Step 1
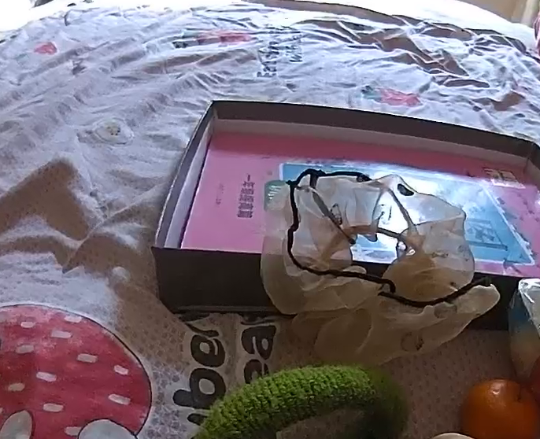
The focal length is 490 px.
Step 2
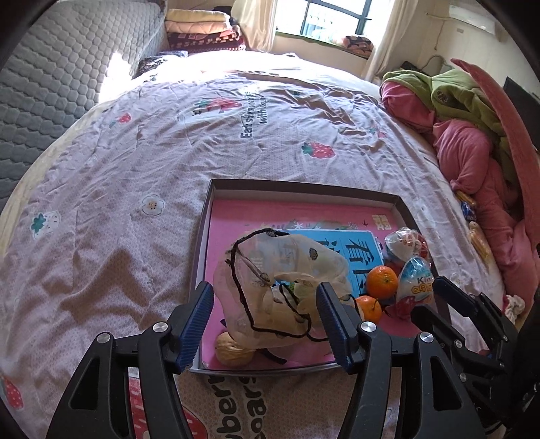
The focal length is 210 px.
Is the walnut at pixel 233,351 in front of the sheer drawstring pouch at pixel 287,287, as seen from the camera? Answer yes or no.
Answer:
no
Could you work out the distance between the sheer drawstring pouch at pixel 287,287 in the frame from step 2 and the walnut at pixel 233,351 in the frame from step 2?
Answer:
7.9 cm
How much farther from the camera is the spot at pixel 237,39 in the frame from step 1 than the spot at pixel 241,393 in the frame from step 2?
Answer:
52.0 cm
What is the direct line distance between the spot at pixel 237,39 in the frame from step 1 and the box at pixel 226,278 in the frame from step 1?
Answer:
52.2 cm
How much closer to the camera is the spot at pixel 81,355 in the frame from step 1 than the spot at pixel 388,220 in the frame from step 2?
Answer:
10.0 cm
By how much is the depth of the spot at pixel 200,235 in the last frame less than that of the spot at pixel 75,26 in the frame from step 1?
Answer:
48.4 cm
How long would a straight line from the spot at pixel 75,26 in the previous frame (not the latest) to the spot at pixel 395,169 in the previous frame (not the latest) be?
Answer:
58.4 cm
